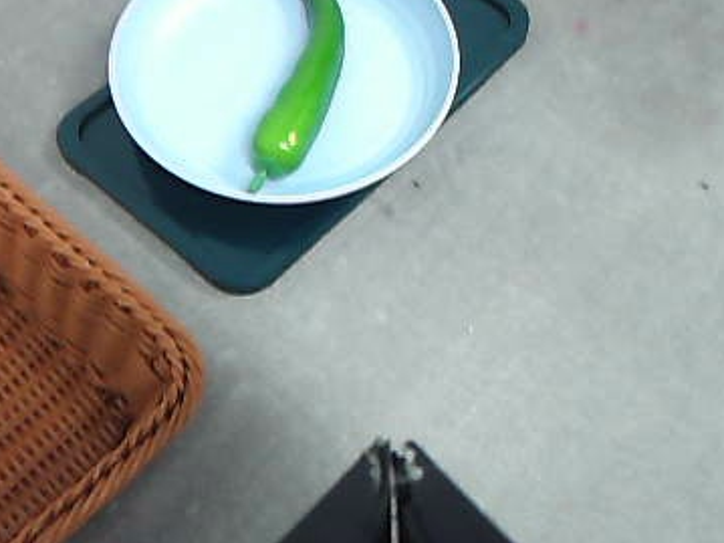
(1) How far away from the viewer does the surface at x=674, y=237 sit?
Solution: Depth: 50.5cm.
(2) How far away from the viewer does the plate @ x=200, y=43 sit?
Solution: Depth: 57.1cm.
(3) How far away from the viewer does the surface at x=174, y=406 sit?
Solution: Depth: 40.1cm.
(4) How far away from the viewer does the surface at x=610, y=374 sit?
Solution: Depth: 46.7cm.
